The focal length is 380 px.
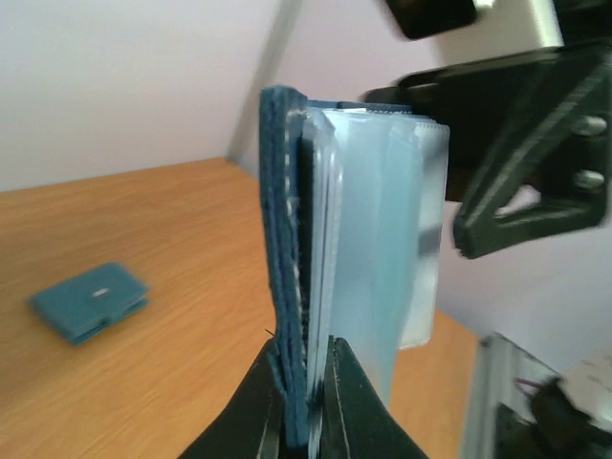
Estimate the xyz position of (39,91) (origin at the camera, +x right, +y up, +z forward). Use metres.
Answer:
(-0.355, 0.182, 0.499)

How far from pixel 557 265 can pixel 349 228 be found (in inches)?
28.83

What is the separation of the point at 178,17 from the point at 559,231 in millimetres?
648

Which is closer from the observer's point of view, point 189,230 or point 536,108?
point 536,108

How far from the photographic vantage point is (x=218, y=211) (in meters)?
0.72

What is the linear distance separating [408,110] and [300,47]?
27.75 inches

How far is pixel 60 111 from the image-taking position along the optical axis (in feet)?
1.77

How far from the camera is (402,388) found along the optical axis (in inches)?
21.14

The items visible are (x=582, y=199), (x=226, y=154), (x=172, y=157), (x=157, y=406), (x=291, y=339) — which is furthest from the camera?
(x=226, y=154)

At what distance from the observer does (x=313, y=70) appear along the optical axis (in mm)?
804

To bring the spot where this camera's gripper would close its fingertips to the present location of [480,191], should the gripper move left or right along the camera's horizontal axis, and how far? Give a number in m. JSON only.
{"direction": "right", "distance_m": 0.057}

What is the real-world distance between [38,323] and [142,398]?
0.457 feet

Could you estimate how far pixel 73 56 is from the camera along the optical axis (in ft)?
1.67

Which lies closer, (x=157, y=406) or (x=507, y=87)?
(x=507, y=87)

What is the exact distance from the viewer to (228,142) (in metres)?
0.91

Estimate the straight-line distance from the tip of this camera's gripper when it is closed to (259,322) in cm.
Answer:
44.6

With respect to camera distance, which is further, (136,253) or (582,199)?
(136,253)

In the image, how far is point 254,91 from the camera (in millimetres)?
861

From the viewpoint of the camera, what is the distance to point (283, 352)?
68 mm

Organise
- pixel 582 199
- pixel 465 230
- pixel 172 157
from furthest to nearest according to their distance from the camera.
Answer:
pixel 172 157 → pixel 582 199 → pixel 465 230

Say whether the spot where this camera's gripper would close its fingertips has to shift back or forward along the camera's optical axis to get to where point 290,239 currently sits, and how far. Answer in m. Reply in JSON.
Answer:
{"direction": "back", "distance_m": 0.031}

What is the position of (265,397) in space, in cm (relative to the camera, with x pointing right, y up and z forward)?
(-0.6, -2.9, 6.3)

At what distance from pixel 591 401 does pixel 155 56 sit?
76.1cm

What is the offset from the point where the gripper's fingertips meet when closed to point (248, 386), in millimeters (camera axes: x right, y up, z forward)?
(-10, 5, -29)

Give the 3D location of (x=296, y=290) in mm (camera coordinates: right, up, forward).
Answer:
(-1, -11, 66)

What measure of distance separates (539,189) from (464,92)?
5.3 cm

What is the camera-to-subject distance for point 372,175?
122 millimetres
